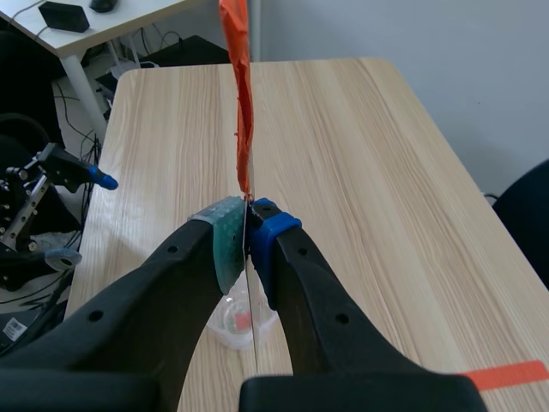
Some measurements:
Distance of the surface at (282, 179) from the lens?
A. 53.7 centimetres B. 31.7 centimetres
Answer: A
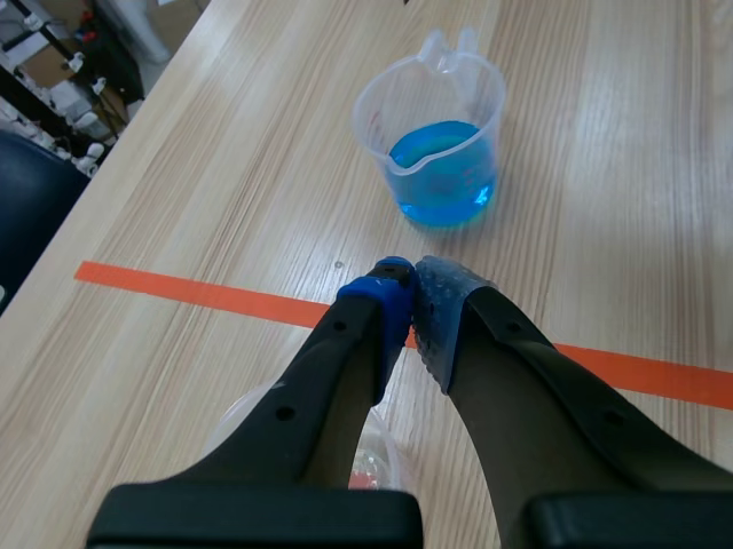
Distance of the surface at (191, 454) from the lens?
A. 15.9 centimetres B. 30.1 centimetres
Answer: B
